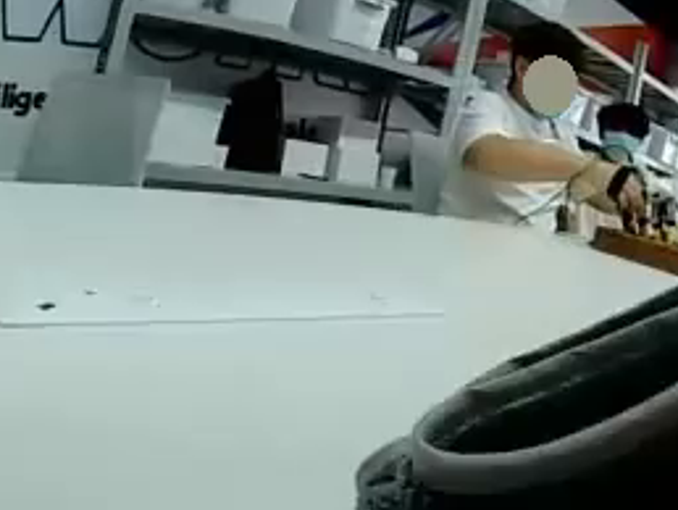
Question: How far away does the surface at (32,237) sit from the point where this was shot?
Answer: About 17.3 inches.

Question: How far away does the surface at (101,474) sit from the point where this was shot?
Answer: About 6.0 inches.

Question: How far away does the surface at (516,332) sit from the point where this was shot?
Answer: About 14.9 inches.

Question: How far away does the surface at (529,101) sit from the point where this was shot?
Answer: About 57.1 inches.

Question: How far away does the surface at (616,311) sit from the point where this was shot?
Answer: About 20.2 inches.

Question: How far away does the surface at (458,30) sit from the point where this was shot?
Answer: About 119.3 inches.

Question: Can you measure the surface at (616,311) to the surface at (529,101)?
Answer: Around 42.6 inches.

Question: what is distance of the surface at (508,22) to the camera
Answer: It's roughly 116.5 inches from the lens.

